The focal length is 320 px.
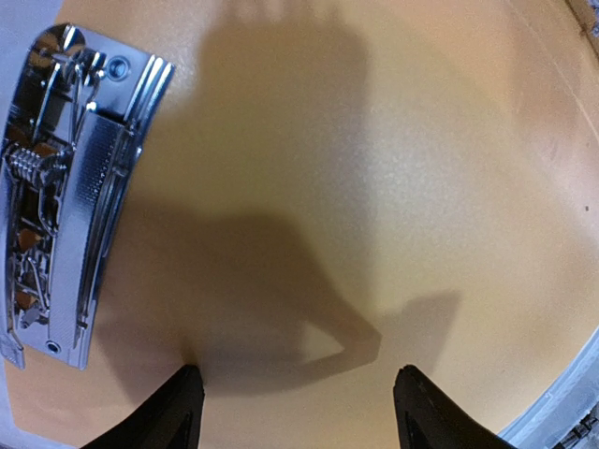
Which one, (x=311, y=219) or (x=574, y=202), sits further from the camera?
(x=574, y=202)

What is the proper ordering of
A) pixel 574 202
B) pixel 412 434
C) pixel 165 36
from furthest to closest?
pixel 574 202, pixel 412 434, pixel 165 36

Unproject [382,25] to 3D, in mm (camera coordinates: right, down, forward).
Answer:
(20, -45, 63)

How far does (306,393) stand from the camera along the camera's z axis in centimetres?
10.3

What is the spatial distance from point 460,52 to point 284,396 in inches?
4.78

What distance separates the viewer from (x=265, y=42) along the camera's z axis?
2.37 inches

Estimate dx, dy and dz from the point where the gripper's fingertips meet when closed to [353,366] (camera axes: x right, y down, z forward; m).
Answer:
(0.019, -0.002, 0.009)

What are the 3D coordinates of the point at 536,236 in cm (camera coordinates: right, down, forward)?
(9.3, 0.6, 9.9)

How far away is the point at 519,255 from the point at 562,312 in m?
0.079

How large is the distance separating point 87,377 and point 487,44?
16.3cm

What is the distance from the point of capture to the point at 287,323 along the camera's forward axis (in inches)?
3.49

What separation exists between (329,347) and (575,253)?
126 mm

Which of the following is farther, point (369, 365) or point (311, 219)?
point (369, 365)

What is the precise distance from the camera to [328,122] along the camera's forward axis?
7.0 centimetres

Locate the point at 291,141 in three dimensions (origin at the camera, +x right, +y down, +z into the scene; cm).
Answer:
(-0.1, -1.7, 7.0)

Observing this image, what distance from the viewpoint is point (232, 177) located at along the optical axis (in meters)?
0.070

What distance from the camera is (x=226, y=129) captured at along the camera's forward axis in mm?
66

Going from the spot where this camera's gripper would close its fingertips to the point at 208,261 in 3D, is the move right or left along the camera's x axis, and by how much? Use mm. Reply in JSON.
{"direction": "left", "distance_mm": 22}

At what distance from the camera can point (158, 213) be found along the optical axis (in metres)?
0.070

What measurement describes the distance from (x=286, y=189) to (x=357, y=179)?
0.017 m

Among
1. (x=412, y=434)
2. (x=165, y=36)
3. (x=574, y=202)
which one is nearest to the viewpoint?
(x=165, y=36)

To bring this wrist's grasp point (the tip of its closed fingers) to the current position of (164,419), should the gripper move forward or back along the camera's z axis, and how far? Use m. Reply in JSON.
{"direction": "back", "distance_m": 0.029}

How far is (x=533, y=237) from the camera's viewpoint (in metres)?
0.099

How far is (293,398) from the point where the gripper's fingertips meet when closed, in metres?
0.016

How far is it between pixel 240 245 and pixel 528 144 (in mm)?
95

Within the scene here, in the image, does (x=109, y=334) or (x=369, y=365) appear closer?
(x=109, y=334)

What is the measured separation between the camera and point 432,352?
0.109 m
